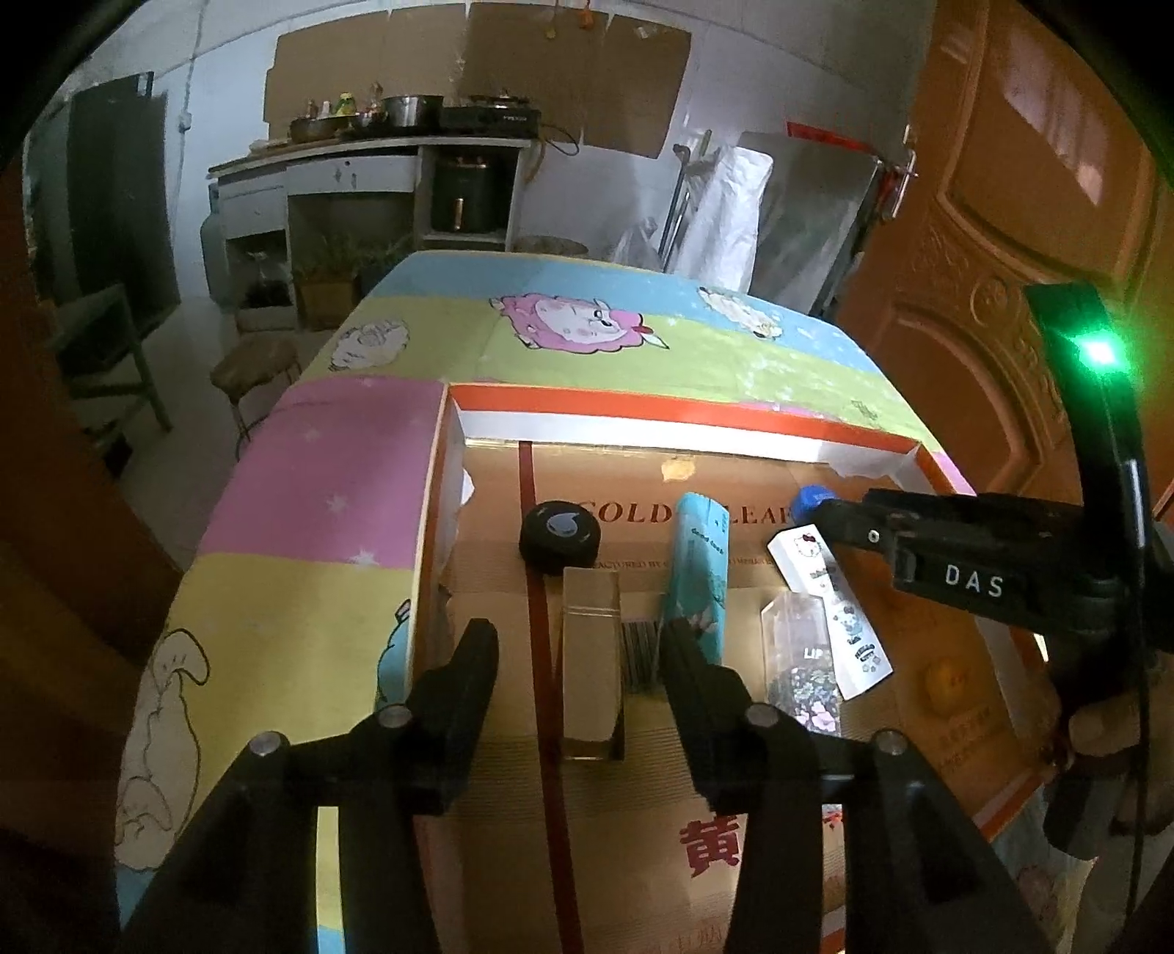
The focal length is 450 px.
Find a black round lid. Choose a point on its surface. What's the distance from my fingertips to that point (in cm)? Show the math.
Where the fingertips would meet: pixel (581, 630), depth ≈ 13.1 cm
Black round lid: pixel (560, 531), depth ≈ 16.1 cm
Ahead = object depth - fingertip depth = 16.1 - 13.1 = 3.0 cm
Right of the fingertips ≈ -0.8 cm
Down from the fingertips ≈ -2.8 cm
Total distance = √(ahead² + right² + down²) = √(3.0² + (-0.8)² + (-2.8)²) = 4.2 cm
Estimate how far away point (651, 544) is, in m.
0.18
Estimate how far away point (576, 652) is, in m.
0.12
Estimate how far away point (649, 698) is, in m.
0.14
